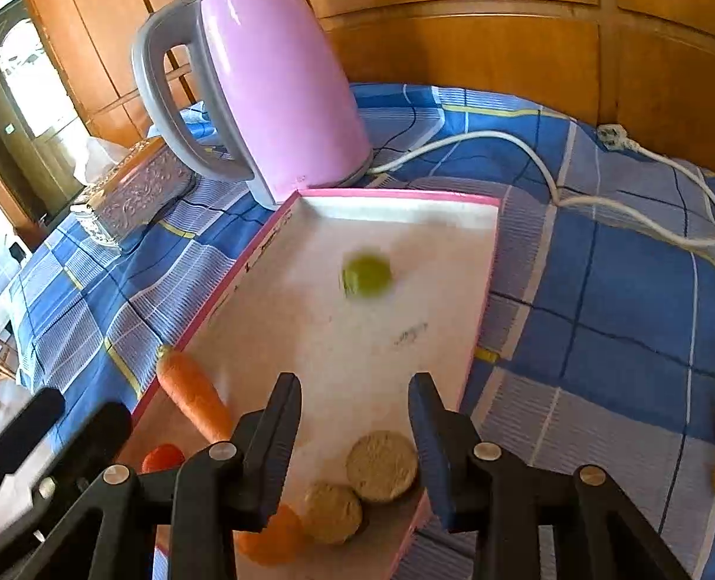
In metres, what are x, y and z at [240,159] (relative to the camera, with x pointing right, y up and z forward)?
(-0.108, 0.120, 0.308)

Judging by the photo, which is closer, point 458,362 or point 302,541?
point 302,541

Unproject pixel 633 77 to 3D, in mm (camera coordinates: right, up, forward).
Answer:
(293, 223, 248)

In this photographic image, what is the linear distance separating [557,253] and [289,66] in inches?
10.12

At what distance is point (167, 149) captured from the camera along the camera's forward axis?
0.436m

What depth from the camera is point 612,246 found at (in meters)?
0.216

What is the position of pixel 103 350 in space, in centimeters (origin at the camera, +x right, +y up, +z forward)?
(-24.3, -5.9, 28.3)

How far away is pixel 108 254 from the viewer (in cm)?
43.8

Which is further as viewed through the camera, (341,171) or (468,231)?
(341,171)

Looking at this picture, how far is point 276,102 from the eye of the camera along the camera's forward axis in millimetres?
272

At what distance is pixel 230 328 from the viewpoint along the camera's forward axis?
0.835 ft

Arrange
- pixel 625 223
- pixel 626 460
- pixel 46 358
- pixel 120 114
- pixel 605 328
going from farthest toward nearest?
1. pixel 120 114
2. pixel 46 358
3. pixel 625 223
4. pixel 605 328
5. pixel 626 460

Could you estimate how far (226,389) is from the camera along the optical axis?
0.740 feet

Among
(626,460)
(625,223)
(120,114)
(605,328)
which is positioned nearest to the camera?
(626,460)

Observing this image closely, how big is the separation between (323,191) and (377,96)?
202mm

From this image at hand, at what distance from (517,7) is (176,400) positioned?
466 millimetres

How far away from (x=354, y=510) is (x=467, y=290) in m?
0.152

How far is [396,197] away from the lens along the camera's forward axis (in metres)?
0.278

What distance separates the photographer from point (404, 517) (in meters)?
0.150

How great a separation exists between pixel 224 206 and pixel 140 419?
0.899 ft

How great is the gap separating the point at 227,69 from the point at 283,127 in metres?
0.073

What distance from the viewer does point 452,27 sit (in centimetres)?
32.2

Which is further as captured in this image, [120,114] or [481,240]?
[120,114]
